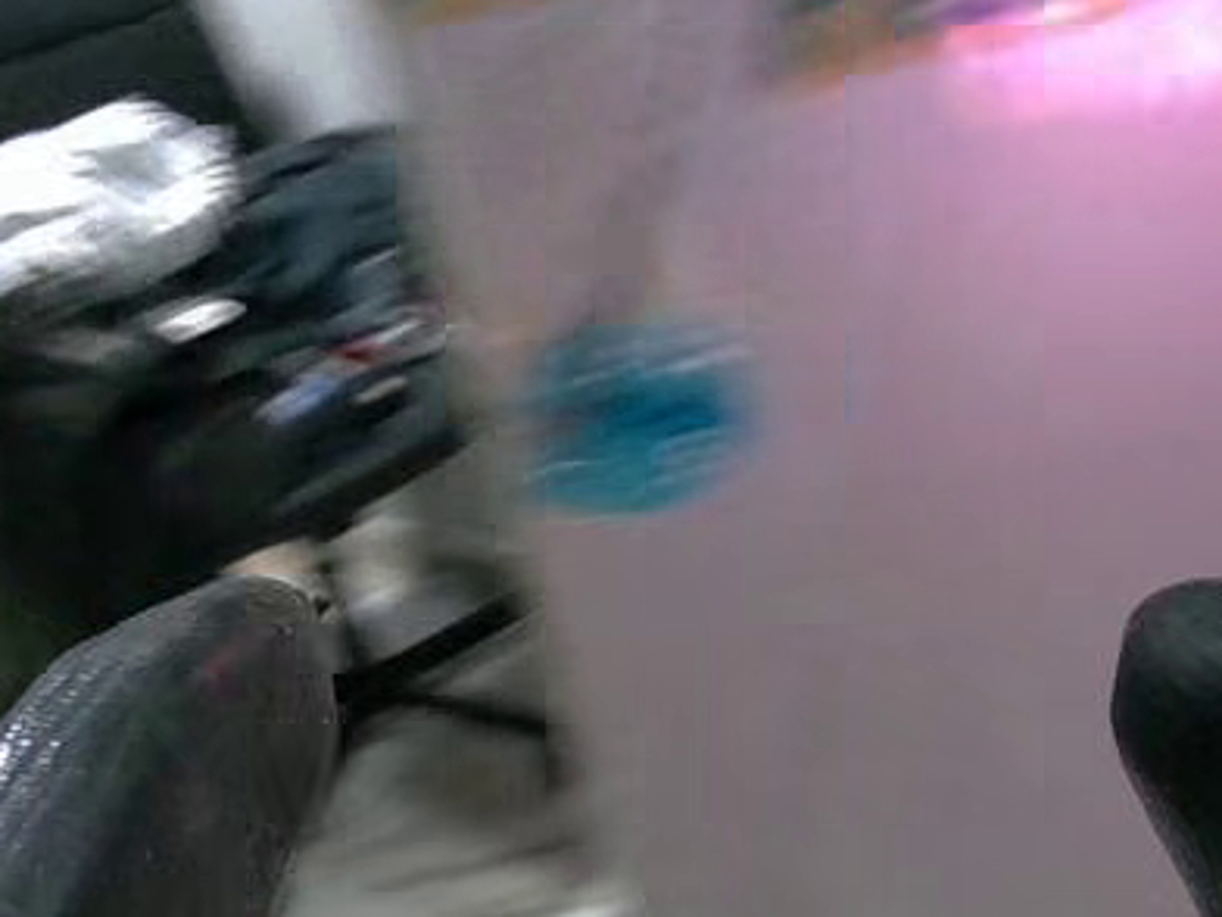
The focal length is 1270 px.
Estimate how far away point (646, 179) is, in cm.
38.6
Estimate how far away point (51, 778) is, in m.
0.066
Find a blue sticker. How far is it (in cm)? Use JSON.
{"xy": [640, 403], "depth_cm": 41.5}
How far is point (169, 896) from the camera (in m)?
0.071
